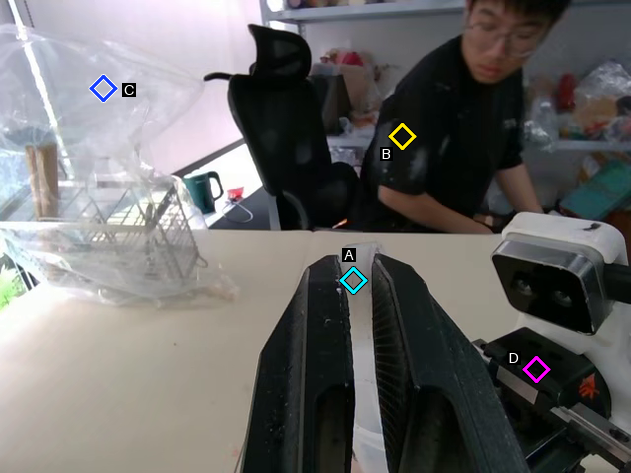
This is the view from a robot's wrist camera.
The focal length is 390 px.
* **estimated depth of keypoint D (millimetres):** 159
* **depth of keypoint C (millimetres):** 388
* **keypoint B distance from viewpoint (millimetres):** 892
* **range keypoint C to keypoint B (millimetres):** 655
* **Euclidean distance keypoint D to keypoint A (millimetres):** 112
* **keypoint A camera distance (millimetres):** 96
